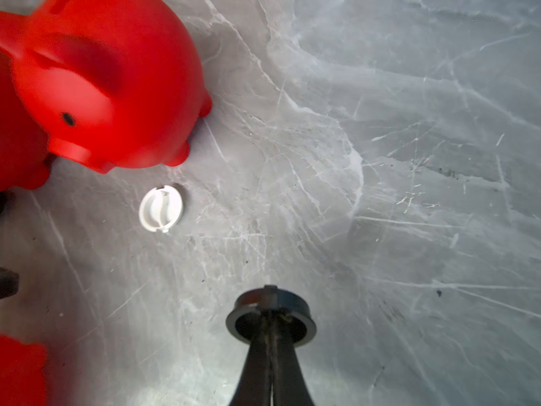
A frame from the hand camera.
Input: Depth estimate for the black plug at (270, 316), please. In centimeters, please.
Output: The depth is 9.1 centimeters.
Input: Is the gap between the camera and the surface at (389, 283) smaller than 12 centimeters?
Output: No
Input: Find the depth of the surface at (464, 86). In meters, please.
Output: Looks like 0.185 meters.
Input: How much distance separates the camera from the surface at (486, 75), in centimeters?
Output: I'd say 18.5 centimeters.
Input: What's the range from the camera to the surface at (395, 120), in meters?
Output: The camera is 0.185 meters from the surface at (395, 120).
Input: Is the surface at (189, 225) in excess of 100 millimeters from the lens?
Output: Yes
